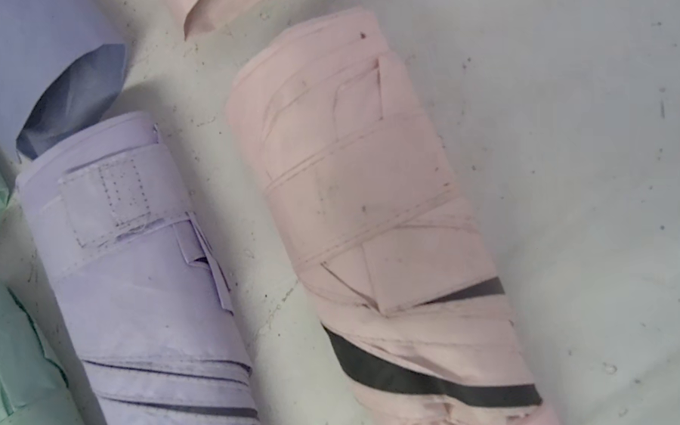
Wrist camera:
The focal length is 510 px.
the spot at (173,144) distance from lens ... 22.9 cm
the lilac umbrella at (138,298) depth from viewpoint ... 18.8 cm
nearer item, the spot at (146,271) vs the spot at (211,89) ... the spot at (146,271)
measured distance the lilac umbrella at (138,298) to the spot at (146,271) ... 1.0 cm
